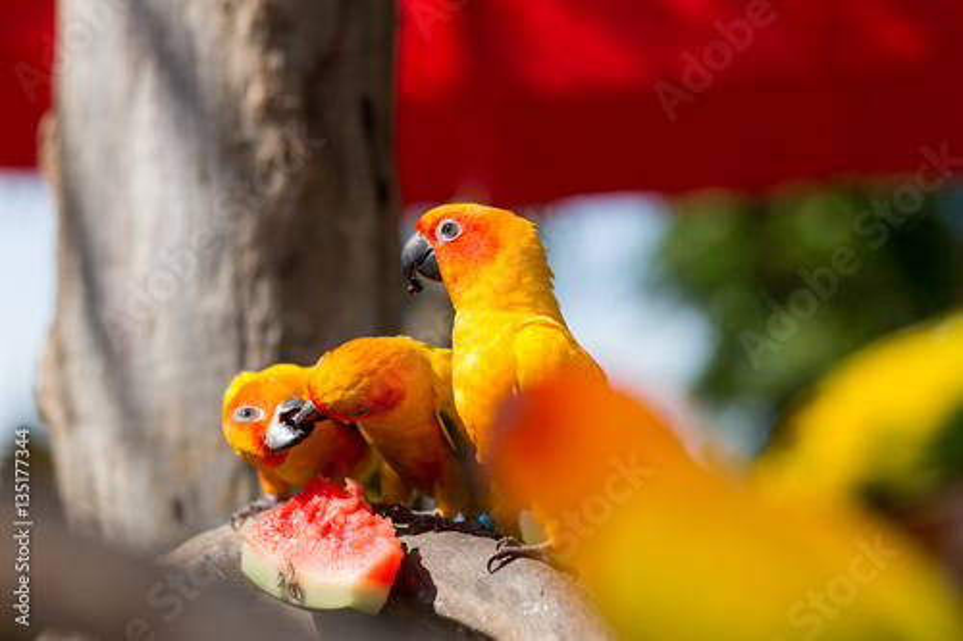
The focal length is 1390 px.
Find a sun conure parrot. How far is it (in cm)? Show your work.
Position in the image: (495, 312)
Endpoints: (468, 205), (511, 524)
Apparent size = sqrt((511 - 468)**2 + (524 - 205)**2) = 322 px
Actual size ~ 15.6 cm
Depth = focal length * actual size / apparent size = 1390 * 15.6 / 322 = 67.3 cm
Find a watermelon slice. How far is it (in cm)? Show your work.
Position in the image: (324, 549)
Endpoints: (243, 543), (401, 555)
Apparent size = sqrt((401 - 243)**2 + (555 - 543)**2) = 158 px
Actual size ~ 7.4 cm
Depth = focal length * actual size / apparent size = 1390 * 7.4 / 158 = 65.1 cm
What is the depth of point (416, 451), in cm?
69.8
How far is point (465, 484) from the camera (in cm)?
71.2
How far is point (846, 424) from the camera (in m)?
0.650
